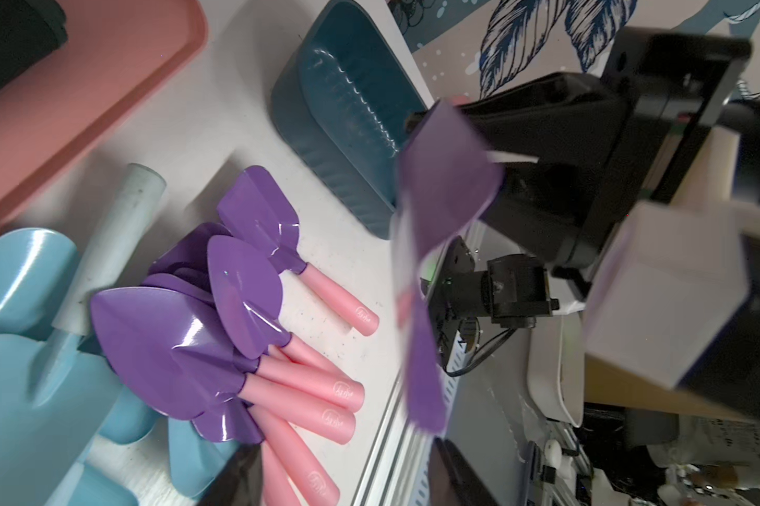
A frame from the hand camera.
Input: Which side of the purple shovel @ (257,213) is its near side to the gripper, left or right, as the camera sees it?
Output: right
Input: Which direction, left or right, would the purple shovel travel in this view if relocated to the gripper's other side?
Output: right
